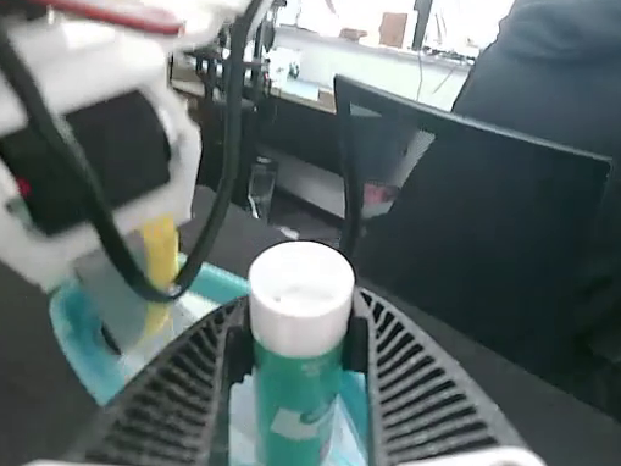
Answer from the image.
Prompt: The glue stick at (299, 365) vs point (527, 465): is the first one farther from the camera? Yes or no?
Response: Yes.

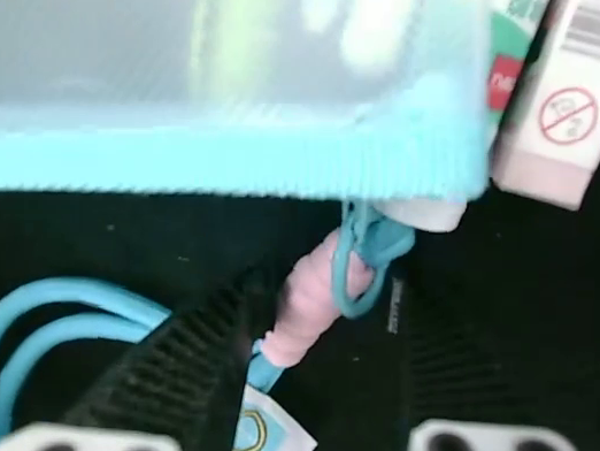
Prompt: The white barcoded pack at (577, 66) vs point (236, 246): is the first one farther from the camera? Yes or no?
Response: No.

